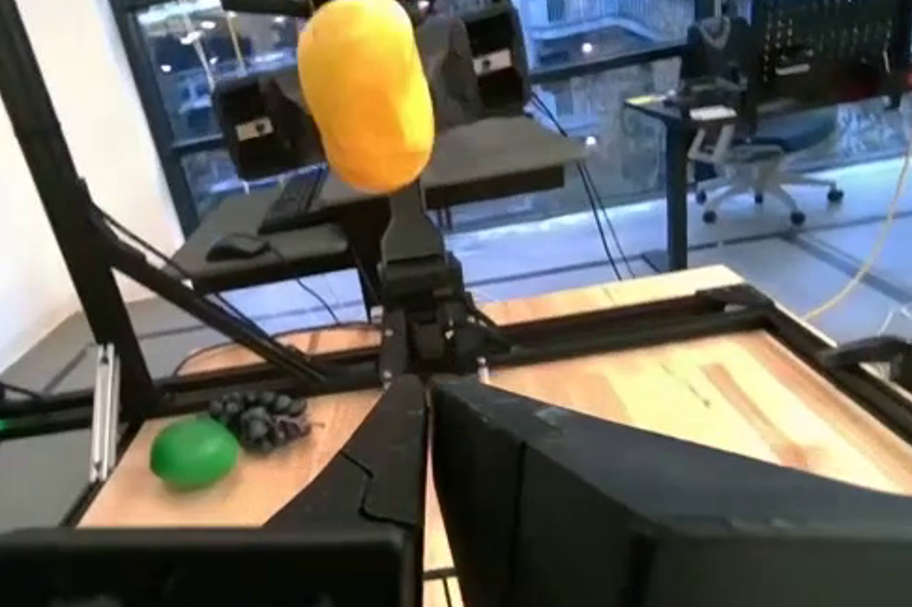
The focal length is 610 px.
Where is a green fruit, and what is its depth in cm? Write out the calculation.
Location: (193, 450)
Edge pixels: (166, 427), (218, 478)
Apparent span = √((218 − 166)² + (478 − 427)²) = 73 px
True span ≈ 7.2 cm
Distance = focal length × true span / apparent span = 610 × 7.2 / 73 = 60.2 cm
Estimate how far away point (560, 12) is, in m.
3.229
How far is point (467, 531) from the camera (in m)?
0.072
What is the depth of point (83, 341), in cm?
332.7
